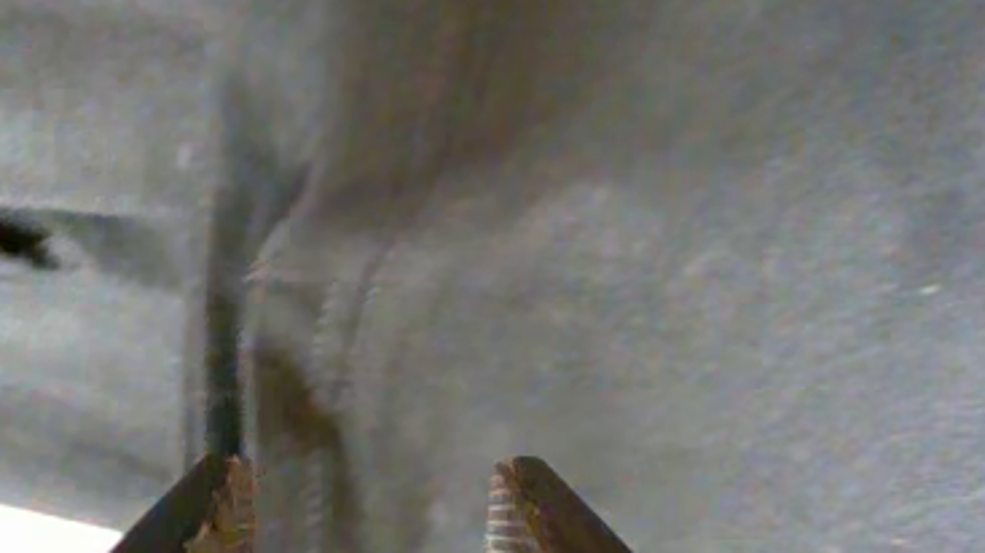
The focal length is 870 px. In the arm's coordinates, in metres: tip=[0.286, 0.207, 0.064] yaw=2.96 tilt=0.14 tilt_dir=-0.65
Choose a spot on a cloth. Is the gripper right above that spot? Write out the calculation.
Cloth: pixel (570, 76)
Where the gripper would land: (415, 236)
Error right in the picture ≈ 0.025 m
Error up in the picture ≈ 0.031 m
Picture right, in the arm's axes = (cos(yaw), sin(yaw)) = (cos(2.96), sin(2.96)) = (-0.984, 0.181)
Picture up, in the arm's axes = (-sin(yaw), cos(yaw)) = (-0.181, -0.984)
Move = error right * picture right + error up * picture up = 0.025 * (-0.984, 0.181) + 0.031 * (-0.181, -0.984) = (-0.030, -0.026) m
Target = tip + move = (0.286, 0.207) + (-0.030, -0.026) = (0.256, 0.181) m
Length of the move = sqrt((-0.030)^2 + (-0.026)^2) = 0.040 m
Lined up (within 0.02 m)? 0.040 >= 0.02, so no
